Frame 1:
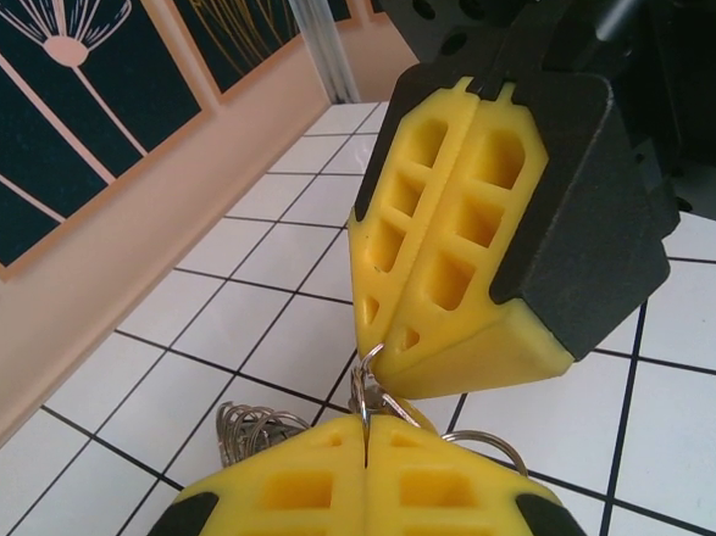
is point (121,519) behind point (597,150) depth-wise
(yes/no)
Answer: yes
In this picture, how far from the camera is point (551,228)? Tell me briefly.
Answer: 7.7 cm, roughly.
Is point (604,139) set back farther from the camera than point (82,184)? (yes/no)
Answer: no
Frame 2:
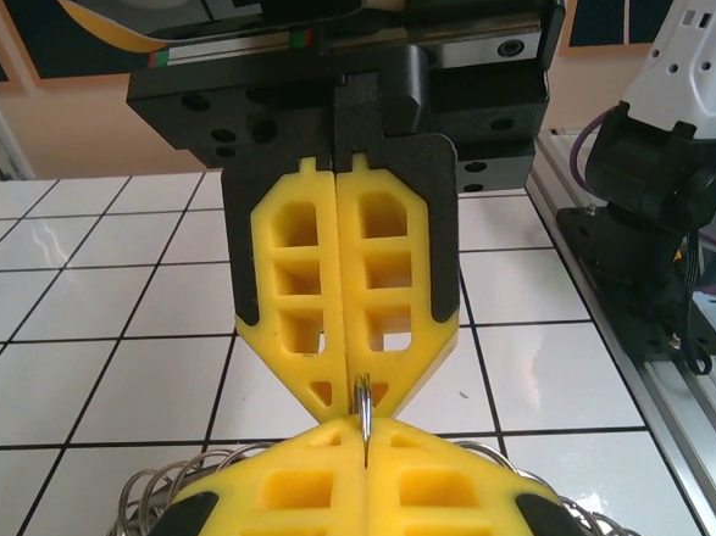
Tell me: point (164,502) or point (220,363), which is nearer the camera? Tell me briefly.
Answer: Going with point (164,502).
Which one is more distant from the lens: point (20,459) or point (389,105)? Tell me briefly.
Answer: It's point (20,459).
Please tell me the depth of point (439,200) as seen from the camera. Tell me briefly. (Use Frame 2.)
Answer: I'd say 10.2 cm.
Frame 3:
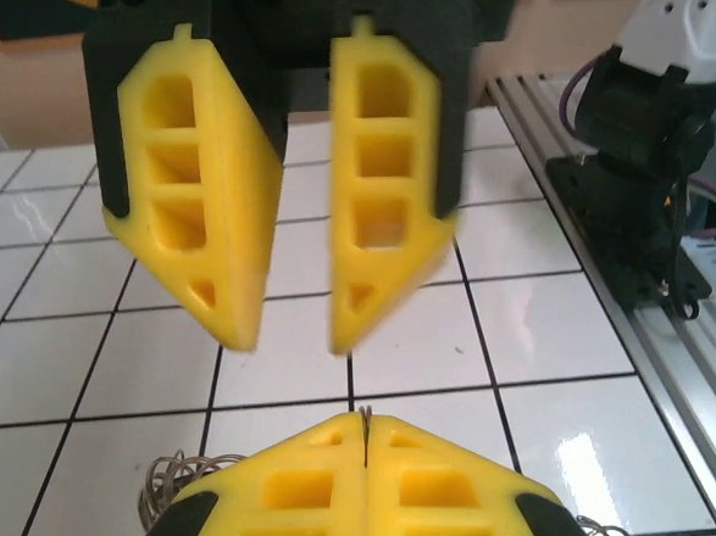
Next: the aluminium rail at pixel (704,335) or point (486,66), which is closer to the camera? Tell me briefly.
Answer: The aluminium rail at pixel (704,335) is closer.
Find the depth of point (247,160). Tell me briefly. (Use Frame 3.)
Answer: About 10.8 cm from the camera.
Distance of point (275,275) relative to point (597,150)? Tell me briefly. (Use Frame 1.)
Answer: 46.1 cm or so.
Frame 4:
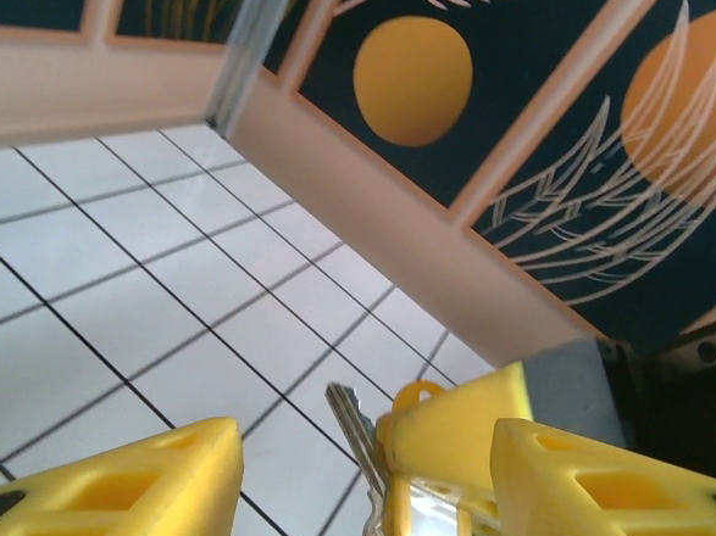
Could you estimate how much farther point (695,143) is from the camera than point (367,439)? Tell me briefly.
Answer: Approximately 44.1 cm.
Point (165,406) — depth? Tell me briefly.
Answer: Roughly 39.8 cm.
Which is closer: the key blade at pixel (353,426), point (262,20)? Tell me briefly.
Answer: The closer one is the key blade at pixel (353,426).
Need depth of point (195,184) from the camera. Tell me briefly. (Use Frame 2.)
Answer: 61.2 cm, roughly.
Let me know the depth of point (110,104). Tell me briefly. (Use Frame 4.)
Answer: Somewhere near 64.3 cm.
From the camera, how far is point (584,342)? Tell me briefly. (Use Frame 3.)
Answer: Estimated at 35.2 cm.
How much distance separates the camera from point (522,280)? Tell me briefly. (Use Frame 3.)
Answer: Approximately 39.9 cm.
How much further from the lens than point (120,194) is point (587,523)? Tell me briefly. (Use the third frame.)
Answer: About 17.2 cm.
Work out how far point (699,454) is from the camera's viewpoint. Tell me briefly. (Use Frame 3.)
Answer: Around 28.9 cm.
